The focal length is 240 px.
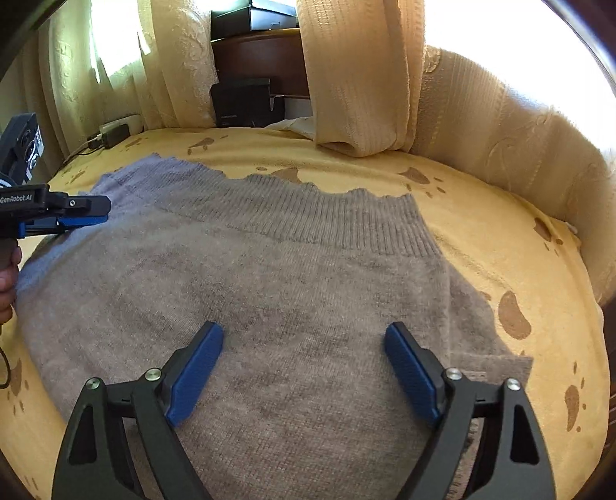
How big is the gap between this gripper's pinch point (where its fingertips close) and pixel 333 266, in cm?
4.0

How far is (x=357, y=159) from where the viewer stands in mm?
258

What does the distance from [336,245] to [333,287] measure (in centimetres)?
3.5

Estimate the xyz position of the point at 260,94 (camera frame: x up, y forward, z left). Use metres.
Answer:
(0.244, 0.277, 0.064)

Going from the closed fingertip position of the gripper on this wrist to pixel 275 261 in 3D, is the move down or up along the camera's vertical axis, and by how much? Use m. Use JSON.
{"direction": "up", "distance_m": 0.037}

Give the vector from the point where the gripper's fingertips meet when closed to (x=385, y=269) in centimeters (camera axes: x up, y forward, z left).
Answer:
(3.2, 1.3, -5.0)

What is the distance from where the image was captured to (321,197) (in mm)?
186

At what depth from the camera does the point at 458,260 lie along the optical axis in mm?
161

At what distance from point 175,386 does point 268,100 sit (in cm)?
35.5

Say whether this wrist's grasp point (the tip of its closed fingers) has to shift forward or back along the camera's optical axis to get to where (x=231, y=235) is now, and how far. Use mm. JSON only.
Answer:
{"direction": "forward", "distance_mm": 33}

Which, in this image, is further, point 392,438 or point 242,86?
point 242,86

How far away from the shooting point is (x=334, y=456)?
72 millimetres

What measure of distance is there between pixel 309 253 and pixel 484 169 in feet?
0.929

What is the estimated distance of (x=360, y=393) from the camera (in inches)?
3.54

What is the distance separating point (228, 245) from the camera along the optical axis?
0.155m

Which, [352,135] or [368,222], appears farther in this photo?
[352,135]

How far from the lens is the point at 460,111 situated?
0.654ft

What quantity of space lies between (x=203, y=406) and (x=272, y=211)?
0.464 ft

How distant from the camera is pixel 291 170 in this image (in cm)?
23.8

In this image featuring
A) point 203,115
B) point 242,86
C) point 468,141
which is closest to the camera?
point 468,141

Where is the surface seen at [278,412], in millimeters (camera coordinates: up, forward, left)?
(-65, 86, 11)

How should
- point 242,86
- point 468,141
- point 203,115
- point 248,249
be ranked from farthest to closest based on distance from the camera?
1. point 203,115
2. point 242,86
3. point 468,141
4. point 248,249

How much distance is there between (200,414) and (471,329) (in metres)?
0.153

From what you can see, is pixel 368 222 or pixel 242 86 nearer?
pixel 368 222

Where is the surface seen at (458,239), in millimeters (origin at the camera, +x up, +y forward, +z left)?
(20, 176, -136)

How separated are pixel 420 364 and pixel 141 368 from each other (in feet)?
0.427

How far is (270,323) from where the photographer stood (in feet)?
0.373
